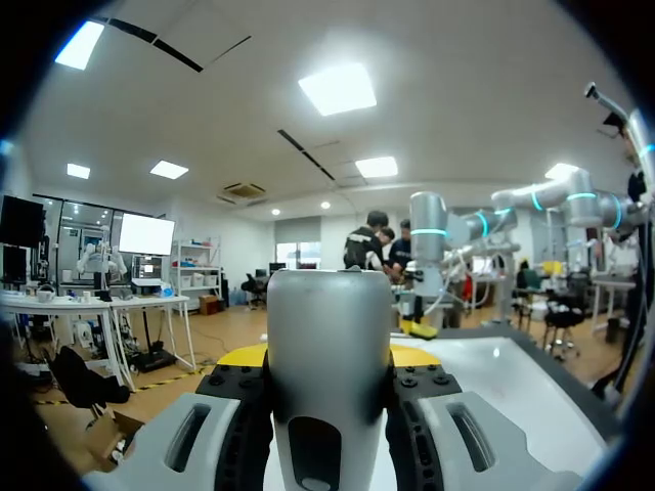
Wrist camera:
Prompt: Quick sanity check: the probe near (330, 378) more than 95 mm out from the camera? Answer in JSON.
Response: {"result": false}

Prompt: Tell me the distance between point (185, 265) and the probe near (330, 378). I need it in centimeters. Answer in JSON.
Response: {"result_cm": 467.4}

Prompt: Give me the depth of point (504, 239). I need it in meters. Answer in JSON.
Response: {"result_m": 1.663}

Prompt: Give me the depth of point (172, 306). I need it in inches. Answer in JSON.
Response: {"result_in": 145.1}

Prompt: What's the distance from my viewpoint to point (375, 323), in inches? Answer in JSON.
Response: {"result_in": 2.9}

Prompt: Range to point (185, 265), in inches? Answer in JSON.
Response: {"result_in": 144.4}

